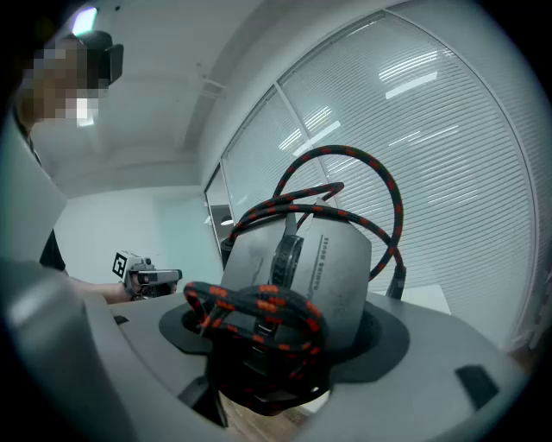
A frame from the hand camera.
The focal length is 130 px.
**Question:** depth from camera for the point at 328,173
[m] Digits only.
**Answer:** 0.78

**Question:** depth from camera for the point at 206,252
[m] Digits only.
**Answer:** 2.30

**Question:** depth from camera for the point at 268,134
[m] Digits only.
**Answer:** 1.09

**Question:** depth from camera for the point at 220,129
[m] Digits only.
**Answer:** 1.70

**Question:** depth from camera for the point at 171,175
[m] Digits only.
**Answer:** 2.19

